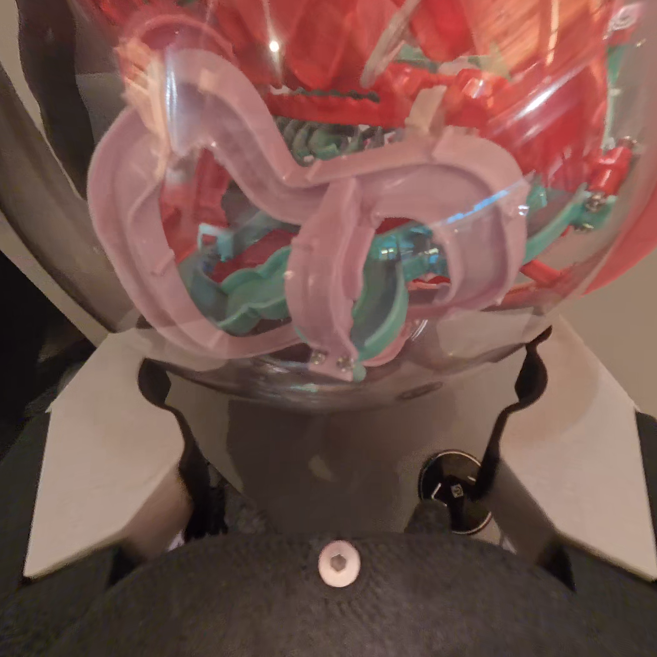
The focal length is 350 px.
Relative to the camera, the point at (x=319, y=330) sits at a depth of 7 cm.
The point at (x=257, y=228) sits 6 cm from the camera.
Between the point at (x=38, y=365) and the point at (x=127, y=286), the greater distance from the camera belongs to the point at (x=38, y=365).
